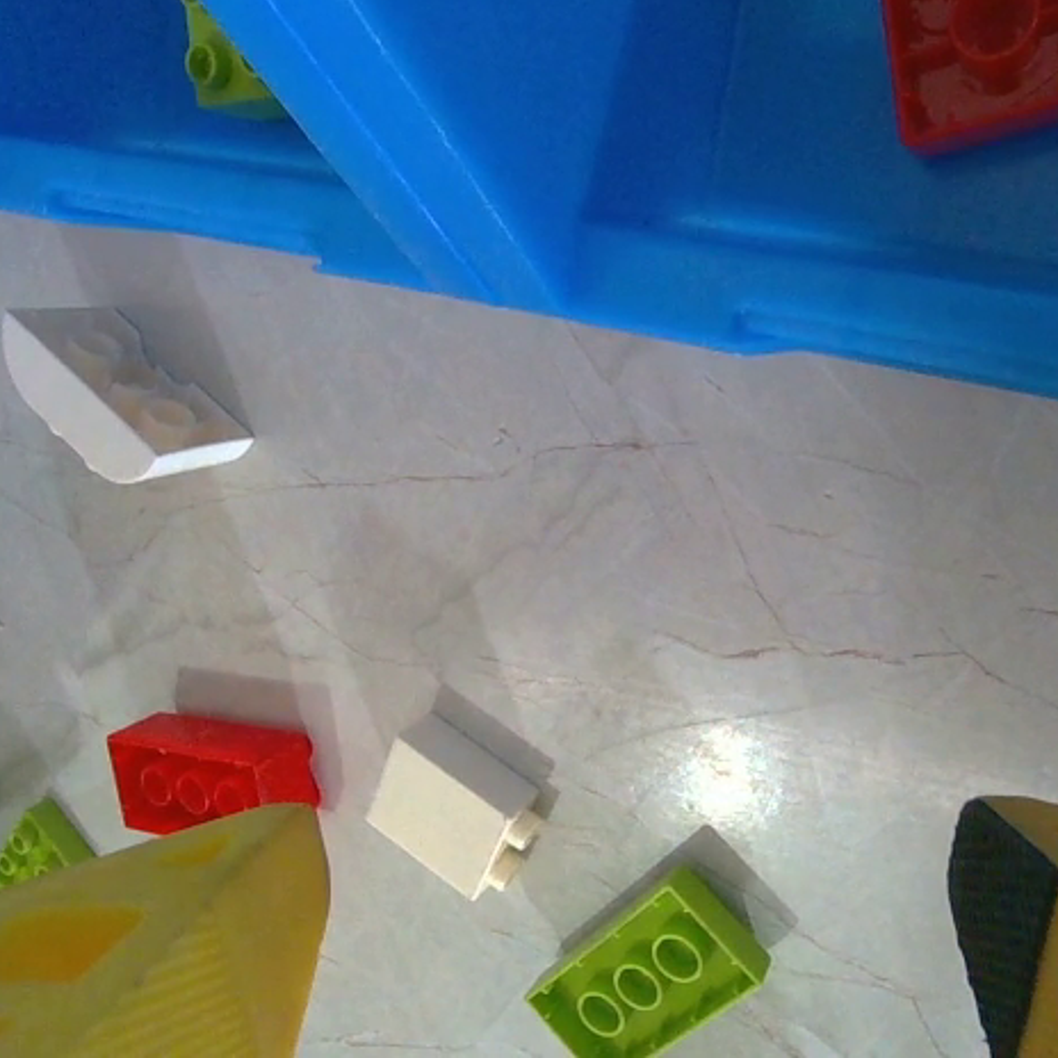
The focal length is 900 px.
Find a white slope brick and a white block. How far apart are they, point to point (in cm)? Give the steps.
White slope brick: pixel (124, 393), depth ≈ 23.8 cm
White block: pixel (459, 808), depth ≈ 23.1 cm
Difference in the image plane ≈ 14.1 cm
Depth difference = 23.8 - 23.1 = 0.7 cm
Straight-line distance = √(difference in the image plane² + depth difference²) = √(14.1² + 0.7²) = 14.1 cm
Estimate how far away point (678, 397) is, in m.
0.20
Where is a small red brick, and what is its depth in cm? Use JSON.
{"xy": [210, 769], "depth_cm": 26.3}
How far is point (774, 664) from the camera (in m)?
0.20
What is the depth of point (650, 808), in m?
0.23
